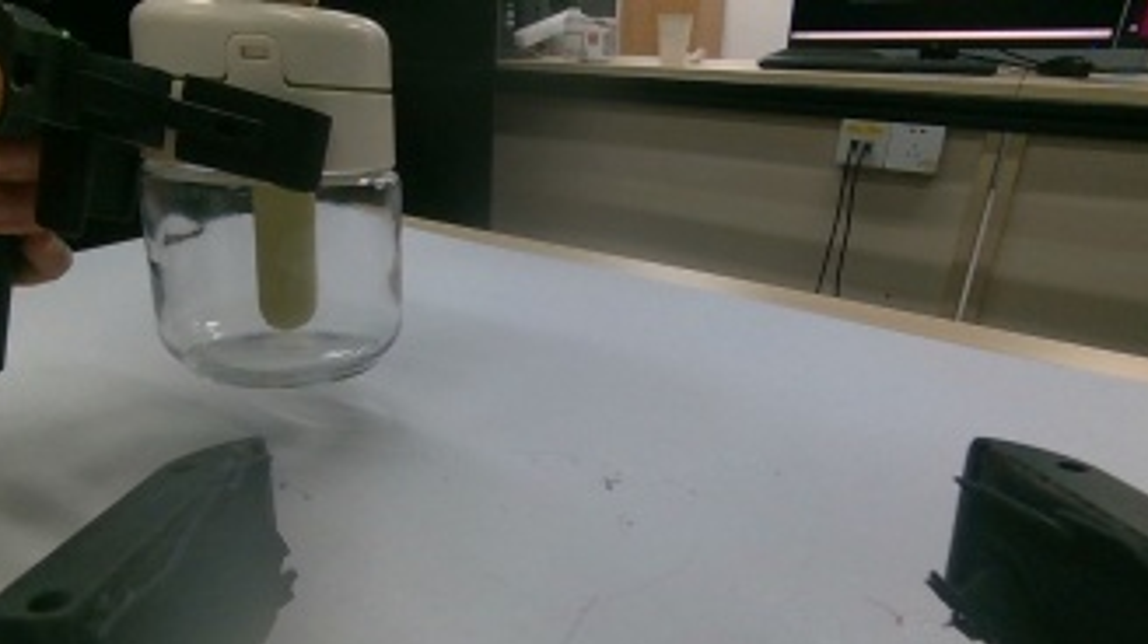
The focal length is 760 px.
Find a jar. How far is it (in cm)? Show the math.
Position in the image: (274, 260)
Edge pixels: (140, 197), (399, 186)
Size in pixels = √((399 − 140)² + (197 − 186)²) = 259 px
Real size ≈ 8.2 cm
Distance from the camera = focal length × real size / size in pixels = 760 × 8.2 / 259 = 24.1 cm
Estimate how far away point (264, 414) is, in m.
0.32
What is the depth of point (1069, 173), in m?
1.25
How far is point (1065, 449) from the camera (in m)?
0.30
